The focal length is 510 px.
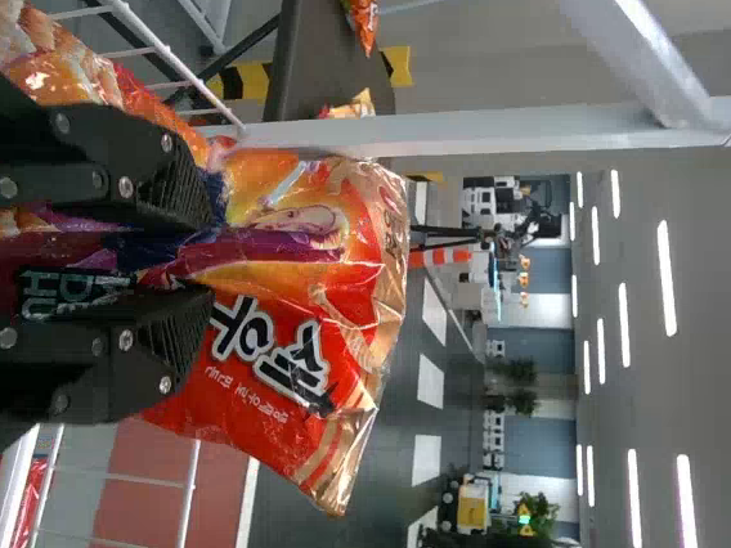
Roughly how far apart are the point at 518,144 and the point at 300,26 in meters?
0.901

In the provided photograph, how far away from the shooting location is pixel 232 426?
0.193 meters

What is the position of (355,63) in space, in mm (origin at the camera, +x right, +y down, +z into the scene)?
(-24, -532, 1265)

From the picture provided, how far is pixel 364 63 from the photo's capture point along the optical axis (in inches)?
52.27

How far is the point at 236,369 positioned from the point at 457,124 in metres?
0.144

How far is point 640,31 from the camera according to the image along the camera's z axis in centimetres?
15.4

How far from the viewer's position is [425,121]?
0.237 metres

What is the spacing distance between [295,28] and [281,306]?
0.933 metres

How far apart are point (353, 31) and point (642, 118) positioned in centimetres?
118.6

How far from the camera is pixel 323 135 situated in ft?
0.826

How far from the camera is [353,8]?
1199 millimetres

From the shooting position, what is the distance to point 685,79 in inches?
7.05

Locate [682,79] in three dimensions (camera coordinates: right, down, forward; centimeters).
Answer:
(11.5, -7.1, 17.6)

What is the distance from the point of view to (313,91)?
104.0cm

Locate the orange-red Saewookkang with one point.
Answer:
(318, 230)
